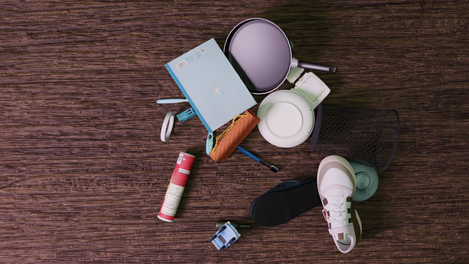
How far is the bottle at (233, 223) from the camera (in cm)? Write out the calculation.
Edge pixels: (215, 225), (248, 224)
True span parallel to the image plane ≈ 10.4 cm
Apparent span = √((248 − 215)² + (225 − 224)²) = 33 px
Focal length ≈ 340 px
Depth = focal length × true span / apparent span = 340 × 10.4 / 33 = 107.2 cm
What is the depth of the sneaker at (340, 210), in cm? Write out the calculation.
Edge pixels: (333, 155), (345, 253)
True span parallel to the image plane ≈ 28.4 cm
Apparent span = √((345 − 333)² + (253 − 155)²) = 99 px
Depth = focal length × true span / apparent span = 340 × 28.4 / 99 = 97.5 cm
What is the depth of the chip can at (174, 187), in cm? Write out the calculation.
Edge pixels: (188, 153), (164, 220)
True span parallel to the image plane ≈ 22.4 cm
Apparent span = √((188 − 164)² + (220 − 153)²) = 71 px
Depth = focal length × true span / apparent span = 340 × 22.4 / 71 = 107.3 cm
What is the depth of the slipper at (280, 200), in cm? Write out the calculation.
Edge pixels: (251, 217), (316, 182)
True span parallel to the image plane ≈ 22.9 cm
Apparent span = √((316 − 251)² + (217 − 182)²) = 74 px
Depth = focal length × true span / apparent span = 340 × 22.9 / 74 = 105.2 cm
